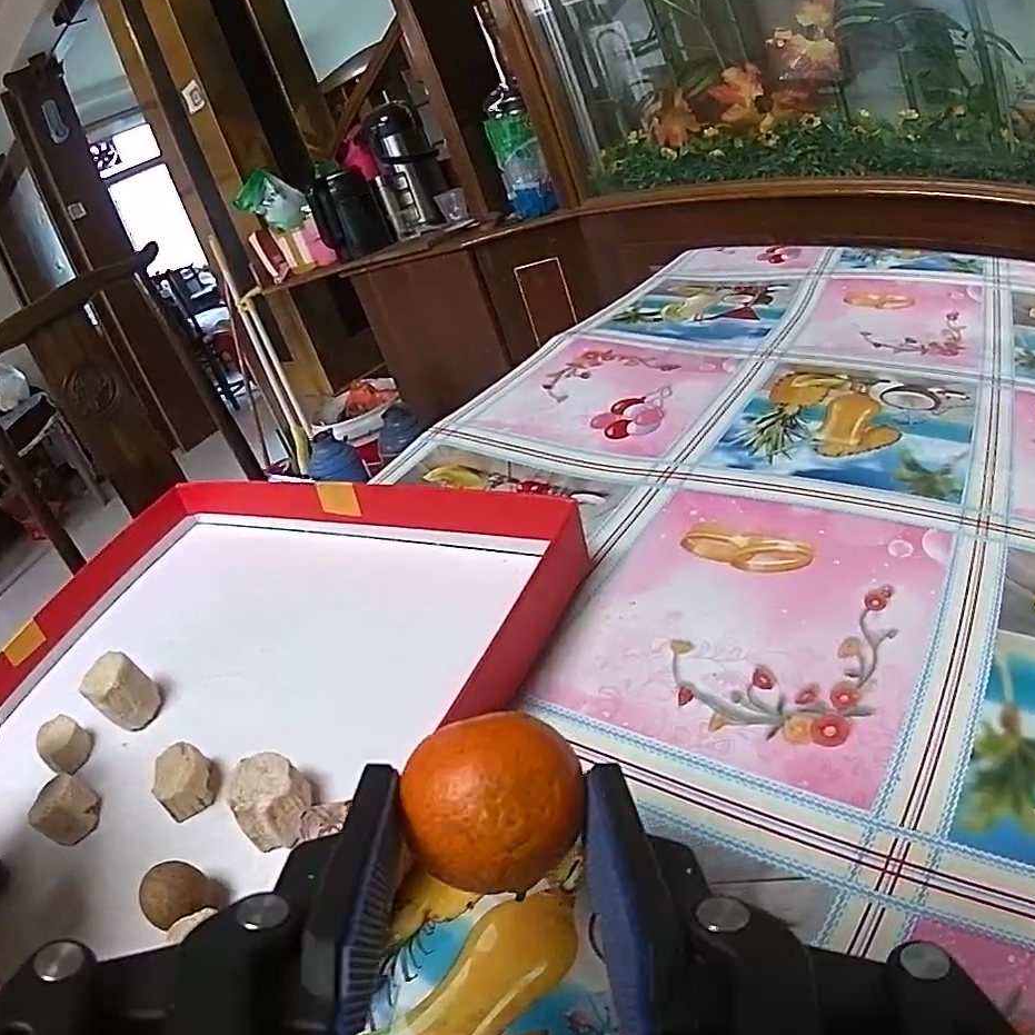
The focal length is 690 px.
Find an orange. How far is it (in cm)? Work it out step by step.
Location: (491, 786)
Endpoints: (406, 823), (583, 787)
Size in the image = √((583 − 406)² + (823 − 787)²) = 181 px
Actual size ≈ 3.0 cm
Distance from the camera = focal length × actual size / size in the image = 690 × 3.0 / 181 = 11.4 cm
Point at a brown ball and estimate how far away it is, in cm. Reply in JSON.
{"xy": [176, 887], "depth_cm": 17.4}
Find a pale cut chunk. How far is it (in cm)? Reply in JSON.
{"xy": [115, 686], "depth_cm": 24.2}
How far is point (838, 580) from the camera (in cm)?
22.1
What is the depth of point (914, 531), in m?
0.22
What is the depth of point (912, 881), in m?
0.14
